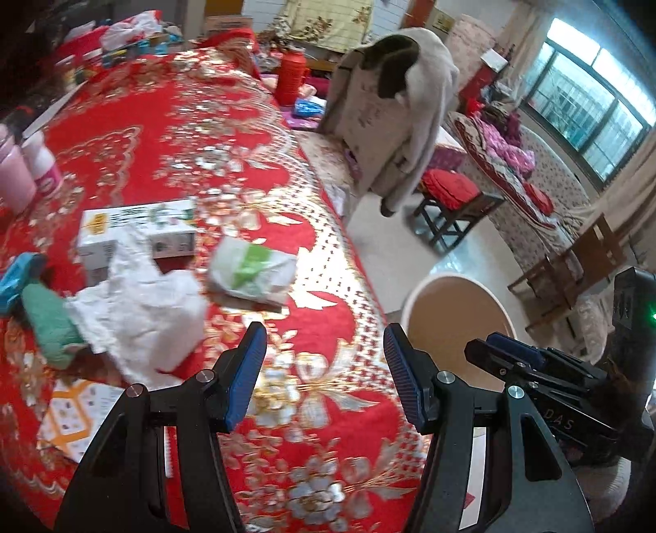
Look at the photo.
Query: I want the one farther from the camera, the point at <203, 267> or the point at <320, 421>. Answer in a sentence.
Result: Measured from the camera, the farther of the point at <203, 267> and the point at <320, 421> is the point at <203, 267>.
Query: quick q: the point at <331, 71> farther from cam than the point at <436, 352>?
Result: Yes
Query: What's the distance to the point at <489, 81> from the camera position? In centimeters, please. Answer in a sentence.
Result: Along the camera's viewing axis, the point at <489, 81> is 188.0cm out.
Query: How much greater is the camera distance to the point at <397, 143> than to the point at <278, 339>? In centimeters, please. Answer in a sentence.
Result: In this image, the point at <397, 143> is behind the point at <278, 339> by roughly 42.9cm.
Query: In three-dimensional space, how far apart are the point at <278, 339> and the point at <203, 267>? In centimeters, please. Answer in a sentence.
Result: Taking depth into account, the point at <278, 339> and the point at <203, 267> are 10.2cm apart.
